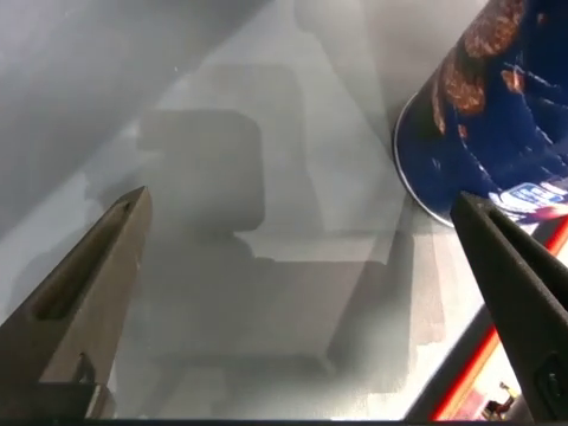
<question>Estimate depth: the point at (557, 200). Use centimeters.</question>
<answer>about 10.9 centimeters</answer>
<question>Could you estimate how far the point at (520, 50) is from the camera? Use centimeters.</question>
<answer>about 8.8 centimeters</answer>
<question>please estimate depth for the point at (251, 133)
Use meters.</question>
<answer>about 0.150 meters</answer>
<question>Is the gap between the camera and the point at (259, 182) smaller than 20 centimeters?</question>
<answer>yes</answer>
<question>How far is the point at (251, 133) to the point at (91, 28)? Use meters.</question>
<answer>about 0.081 meters</answer>
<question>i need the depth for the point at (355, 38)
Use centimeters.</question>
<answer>about 16.3 centimeters</answer>
